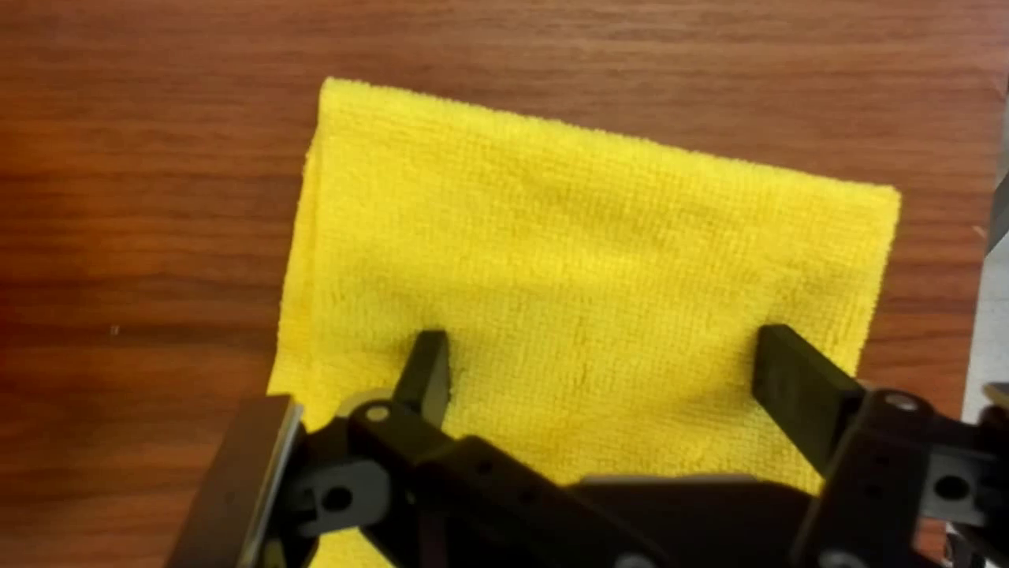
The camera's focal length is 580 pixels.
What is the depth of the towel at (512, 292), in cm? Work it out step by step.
True size ≈ 15.7 cm
Edge pixels: (292, 249), (856, 361)
Size in pixels = √((856 − 292)² + (361 − 249)²) = 575 px
Distance from the camera = focal length × true size ÷ size in pixels = 580 × 15.7 ÷ 575 = 15.8 cm
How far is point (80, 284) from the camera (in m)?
0.155
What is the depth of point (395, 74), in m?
0.153
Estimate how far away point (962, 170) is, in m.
0.160
